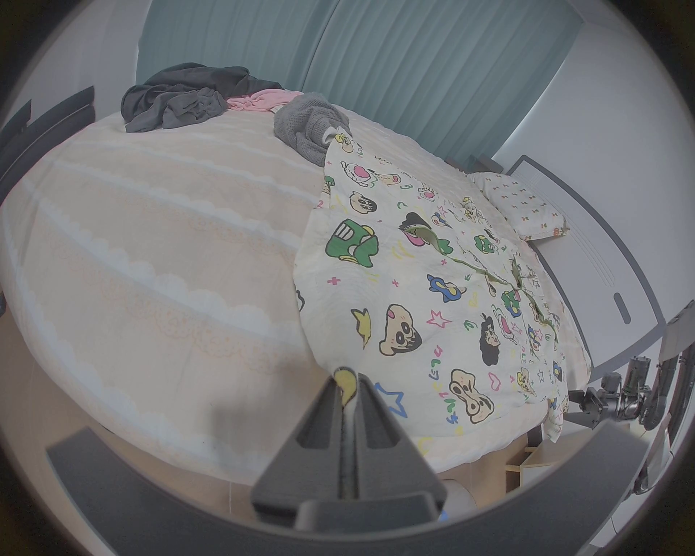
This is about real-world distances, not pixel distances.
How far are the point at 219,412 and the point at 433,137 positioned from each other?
74.22 inches

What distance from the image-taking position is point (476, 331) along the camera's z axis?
0.535 feet

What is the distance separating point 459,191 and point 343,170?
1.871 ft

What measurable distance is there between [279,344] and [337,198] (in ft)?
0.557

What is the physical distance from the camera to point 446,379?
0.120 m

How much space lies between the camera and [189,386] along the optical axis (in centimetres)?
7.2

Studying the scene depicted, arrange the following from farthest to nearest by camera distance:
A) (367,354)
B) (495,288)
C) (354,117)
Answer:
(354,117), (495,288), (367,354)

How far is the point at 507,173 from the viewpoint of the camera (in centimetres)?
109.3

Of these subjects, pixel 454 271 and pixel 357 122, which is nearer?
pixel 454 271

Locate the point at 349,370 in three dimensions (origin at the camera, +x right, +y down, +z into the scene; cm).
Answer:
(0.1, 4.5, 8.6)

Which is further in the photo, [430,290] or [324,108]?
[324,108]

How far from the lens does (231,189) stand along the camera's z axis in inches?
6.43

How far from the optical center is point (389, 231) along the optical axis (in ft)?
0.551

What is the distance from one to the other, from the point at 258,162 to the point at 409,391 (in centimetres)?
29.8

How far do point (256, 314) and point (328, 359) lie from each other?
53 millimetres

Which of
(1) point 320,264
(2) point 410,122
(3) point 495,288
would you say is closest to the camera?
(1) point 320,264

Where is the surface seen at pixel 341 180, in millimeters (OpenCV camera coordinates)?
(-7, -134, 242)

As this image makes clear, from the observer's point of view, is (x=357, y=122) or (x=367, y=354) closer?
(x=367, y=354)

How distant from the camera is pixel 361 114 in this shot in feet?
3.737

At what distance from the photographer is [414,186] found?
0.302m

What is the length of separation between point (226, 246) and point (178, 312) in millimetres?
59

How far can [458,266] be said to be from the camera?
0.689ft

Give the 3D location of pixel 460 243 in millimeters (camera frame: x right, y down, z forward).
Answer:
(187, -56, 276)
